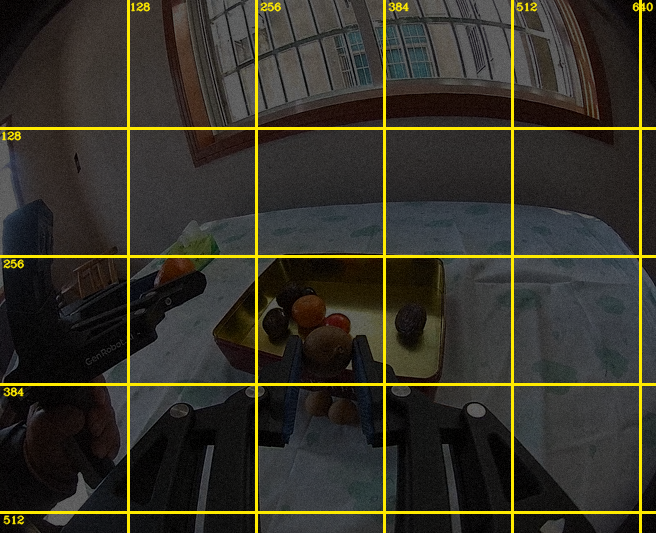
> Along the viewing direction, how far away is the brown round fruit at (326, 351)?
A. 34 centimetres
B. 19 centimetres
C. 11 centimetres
C. 11 centimetres
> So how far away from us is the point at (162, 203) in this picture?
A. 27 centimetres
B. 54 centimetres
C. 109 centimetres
C. 109 centimetres
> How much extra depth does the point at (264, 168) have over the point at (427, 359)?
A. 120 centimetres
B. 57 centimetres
B. 57 centimetres
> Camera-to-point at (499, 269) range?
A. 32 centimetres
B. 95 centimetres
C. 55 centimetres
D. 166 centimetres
A. 32 centimetres
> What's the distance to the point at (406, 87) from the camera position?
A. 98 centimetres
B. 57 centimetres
B. 57 centimetres
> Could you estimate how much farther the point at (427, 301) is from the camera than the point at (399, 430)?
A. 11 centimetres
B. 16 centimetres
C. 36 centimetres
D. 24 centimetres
D. 24 centimetres
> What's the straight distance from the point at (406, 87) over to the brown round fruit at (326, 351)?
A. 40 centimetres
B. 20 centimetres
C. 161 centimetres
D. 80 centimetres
D. 80 centimetres
